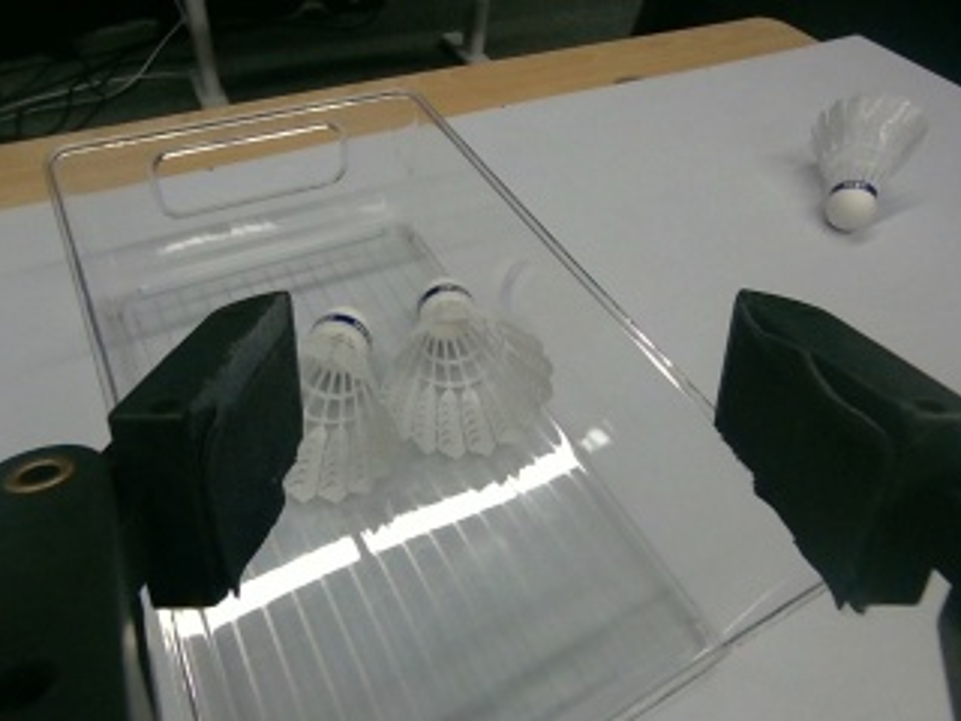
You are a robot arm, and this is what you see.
Wider than 40 mm? I mean the white plastic shuttlecock seen at x=466, y=389.
yep
the depth at the white plastic shuttlecock seen at x=466, y=389 (millimeters)?
It's roughly 276 mm from the lens.
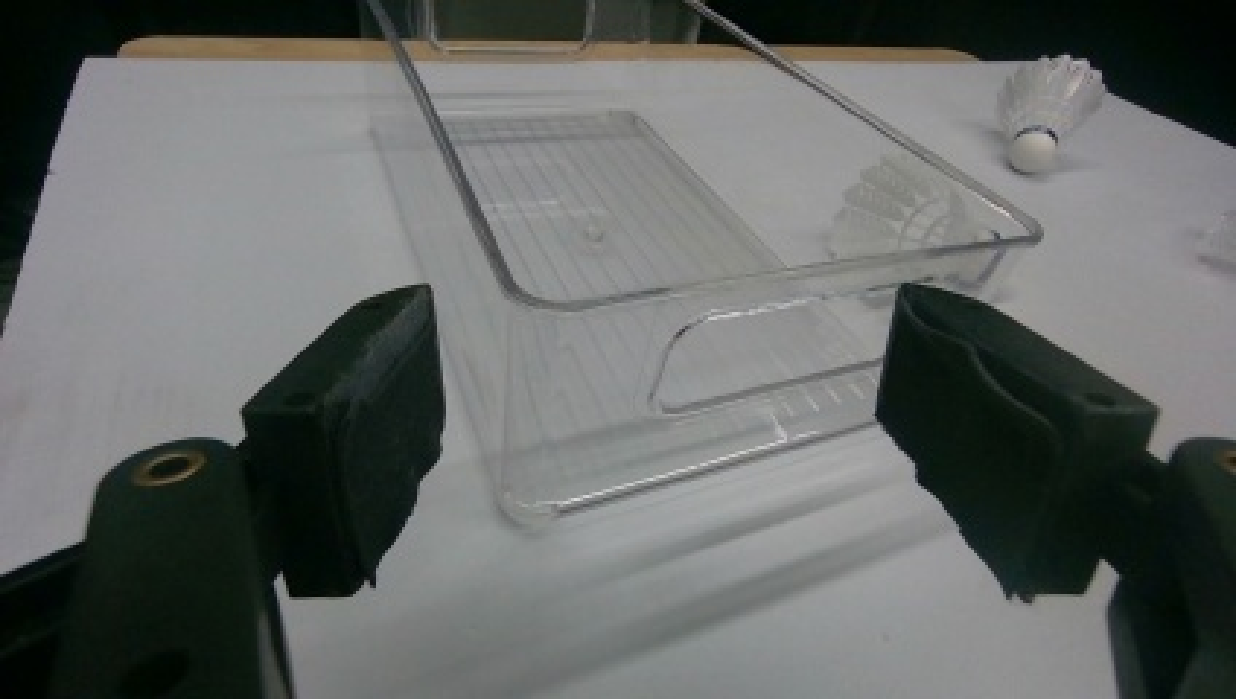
the depth at the white plastic shuttlecock seen at x=1053, y=91 (millimeters)?
It's roughly 420 mm from the lens.
